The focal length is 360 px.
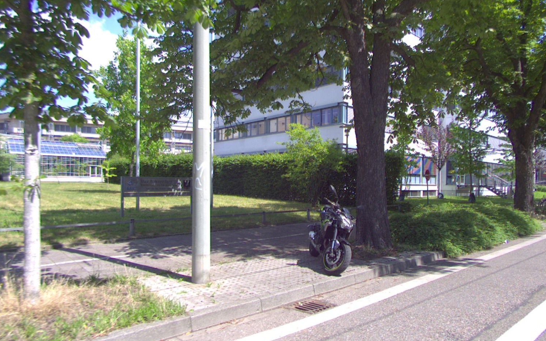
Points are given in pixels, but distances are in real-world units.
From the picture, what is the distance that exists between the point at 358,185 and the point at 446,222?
309 centimetres

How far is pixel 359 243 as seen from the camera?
25.9 ft

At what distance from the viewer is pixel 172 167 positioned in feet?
109

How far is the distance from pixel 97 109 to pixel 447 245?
763cm

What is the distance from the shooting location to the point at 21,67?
12.5ft

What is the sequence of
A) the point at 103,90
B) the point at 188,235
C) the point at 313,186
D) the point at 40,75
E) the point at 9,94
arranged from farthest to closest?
1. the point at 313,186
2. the point at 188,235
3. the point at 103,90
4. the point at 40,75
5. the point at 9,94

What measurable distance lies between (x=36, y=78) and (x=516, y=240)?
11885mm

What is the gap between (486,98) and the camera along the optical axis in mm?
16522

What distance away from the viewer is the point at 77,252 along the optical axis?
23.8ft

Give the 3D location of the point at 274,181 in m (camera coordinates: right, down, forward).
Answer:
(0.13, 0.70, 23.17)

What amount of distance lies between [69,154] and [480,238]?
5872cm

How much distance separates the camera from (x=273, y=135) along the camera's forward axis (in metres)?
32.6

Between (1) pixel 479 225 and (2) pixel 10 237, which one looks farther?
(1) pixel 479 225

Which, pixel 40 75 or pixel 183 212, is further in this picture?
pixel 183 212

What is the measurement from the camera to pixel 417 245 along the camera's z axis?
28.4ft

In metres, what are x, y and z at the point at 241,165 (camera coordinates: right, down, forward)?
(-2.28, -0.30, 25.76)

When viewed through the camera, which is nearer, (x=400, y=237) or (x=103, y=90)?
(x=103, y=90)

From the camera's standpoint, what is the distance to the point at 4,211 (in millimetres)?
13862

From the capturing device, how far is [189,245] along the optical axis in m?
8.41

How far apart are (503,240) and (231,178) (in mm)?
19288

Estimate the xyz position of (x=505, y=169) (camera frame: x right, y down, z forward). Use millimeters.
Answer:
(24862, -111, 39272)

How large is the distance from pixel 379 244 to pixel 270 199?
1631 cm

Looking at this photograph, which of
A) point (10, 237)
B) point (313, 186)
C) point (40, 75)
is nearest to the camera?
point (40, 75)
